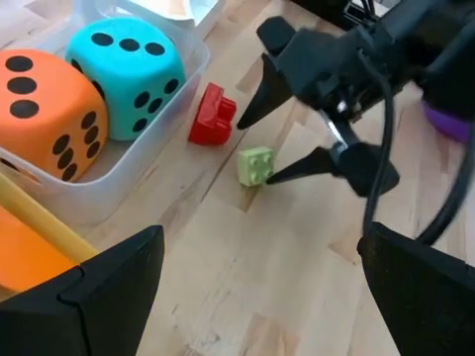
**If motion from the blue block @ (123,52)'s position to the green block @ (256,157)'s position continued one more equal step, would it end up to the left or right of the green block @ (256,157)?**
Right

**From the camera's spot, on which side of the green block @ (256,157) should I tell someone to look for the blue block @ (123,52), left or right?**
Left

